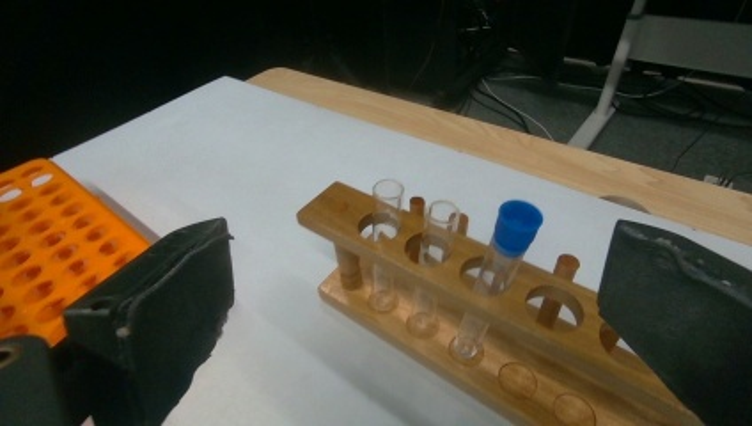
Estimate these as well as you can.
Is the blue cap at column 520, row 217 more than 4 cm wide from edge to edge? No
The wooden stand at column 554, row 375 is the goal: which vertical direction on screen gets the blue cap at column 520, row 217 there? Down
